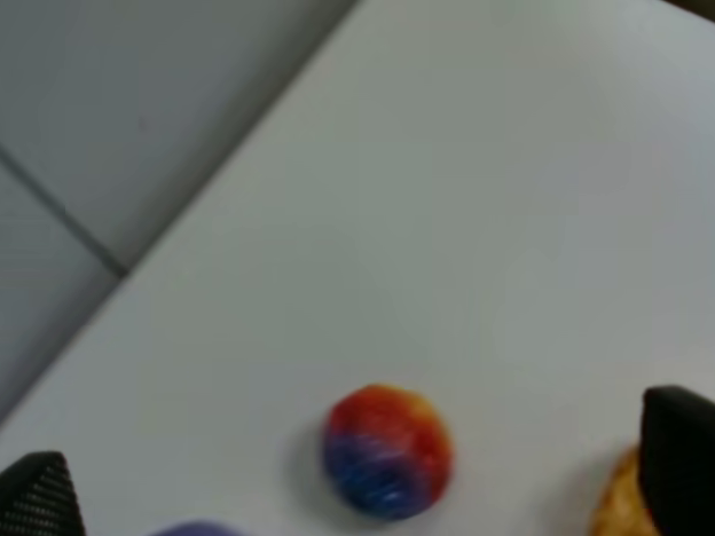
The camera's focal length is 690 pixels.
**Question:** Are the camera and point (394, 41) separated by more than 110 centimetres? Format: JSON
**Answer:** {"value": false}

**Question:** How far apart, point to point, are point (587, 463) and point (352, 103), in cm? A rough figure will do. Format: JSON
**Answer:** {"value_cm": 30}

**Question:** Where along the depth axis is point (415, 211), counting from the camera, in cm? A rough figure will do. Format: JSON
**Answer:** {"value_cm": 48}

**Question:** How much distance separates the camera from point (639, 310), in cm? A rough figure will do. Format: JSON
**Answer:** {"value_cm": 43}

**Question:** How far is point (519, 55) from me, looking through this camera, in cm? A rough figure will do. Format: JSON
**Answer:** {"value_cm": 53}

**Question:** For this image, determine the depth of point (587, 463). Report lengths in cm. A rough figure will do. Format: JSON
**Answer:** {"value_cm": 39}

